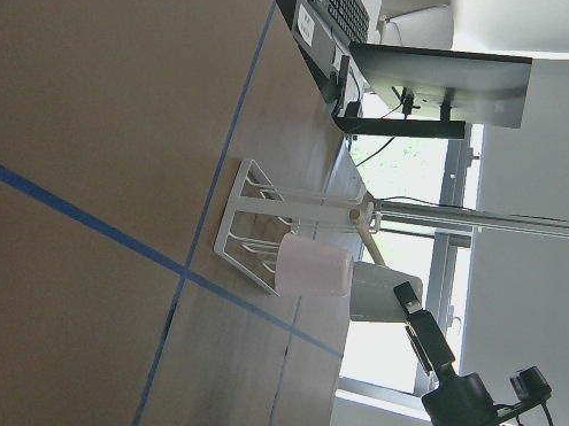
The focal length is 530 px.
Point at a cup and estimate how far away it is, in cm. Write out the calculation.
Location: (312, 268)
Endpoints: (276, 263), (351, 270)
Size in the image = sqrt((351 - 276)^2 + (270 - 263)^2) = 75 px
Physical size ≈ 9.0 cm
Distance from the camera = focal length * physical size / size in the image = 530 * 9.0 / 75 = 63.6 cm
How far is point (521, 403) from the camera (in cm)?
58.8
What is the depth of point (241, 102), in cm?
69.8
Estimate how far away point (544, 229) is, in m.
1.255
